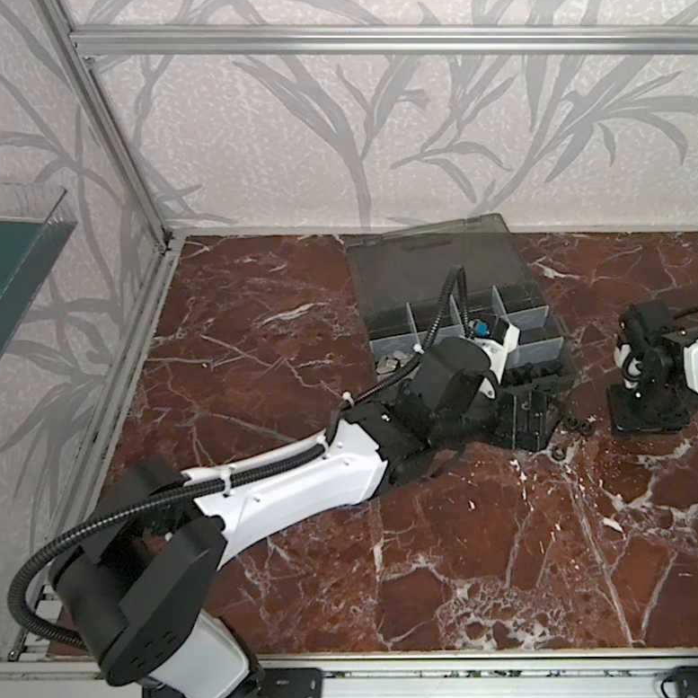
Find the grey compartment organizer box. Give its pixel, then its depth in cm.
(398, 308), 105.5 cm
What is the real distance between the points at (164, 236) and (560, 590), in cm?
93.5
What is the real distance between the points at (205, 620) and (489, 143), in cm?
83.5
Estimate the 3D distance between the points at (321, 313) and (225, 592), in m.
0.453
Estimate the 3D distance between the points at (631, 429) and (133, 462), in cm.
70.4
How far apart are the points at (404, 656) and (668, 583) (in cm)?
34.4
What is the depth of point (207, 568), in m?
0.441
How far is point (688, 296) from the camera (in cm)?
115.8
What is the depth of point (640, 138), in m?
1.138
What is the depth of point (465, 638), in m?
0.803
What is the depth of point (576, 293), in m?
1.154
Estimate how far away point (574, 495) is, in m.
0.916
